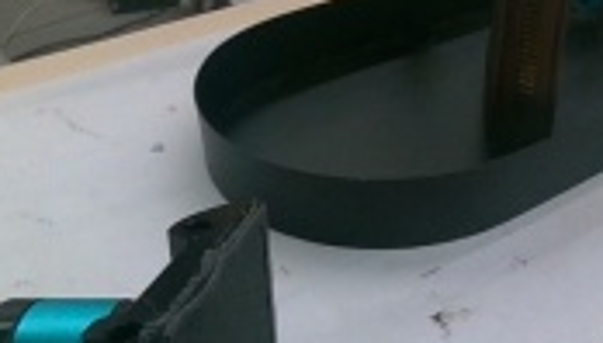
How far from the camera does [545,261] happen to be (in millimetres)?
252

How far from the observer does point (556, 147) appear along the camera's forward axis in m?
0.269

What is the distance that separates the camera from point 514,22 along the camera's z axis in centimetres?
27.1

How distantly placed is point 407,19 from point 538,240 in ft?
0.574

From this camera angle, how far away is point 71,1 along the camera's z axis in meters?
2.257

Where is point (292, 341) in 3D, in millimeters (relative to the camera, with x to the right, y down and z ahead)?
(-2, 53, 234)

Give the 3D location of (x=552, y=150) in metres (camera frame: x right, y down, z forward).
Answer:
(0.093, -0.008, 0.270)

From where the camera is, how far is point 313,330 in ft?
0.778

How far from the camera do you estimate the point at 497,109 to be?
29.1cm

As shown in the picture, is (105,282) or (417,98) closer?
(105,282)

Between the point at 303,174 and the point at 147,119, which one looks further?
the point at 147,119

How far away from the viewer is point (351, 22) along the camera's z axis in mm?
387

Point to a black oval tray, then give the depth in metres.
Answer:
(278,140), 0.333 metres

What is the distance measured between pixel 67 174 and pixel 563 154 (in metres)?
0.198

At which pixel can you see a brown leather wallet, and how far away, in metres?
(528, 19), 0.268 metres

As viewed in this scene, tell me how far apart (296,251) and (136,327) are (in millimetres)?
194

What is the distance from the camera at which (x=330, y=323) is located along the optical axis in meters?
0.239

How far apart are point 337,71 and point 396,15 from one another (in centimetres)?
4.7

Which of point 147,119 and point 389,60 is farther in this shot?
point 389,60
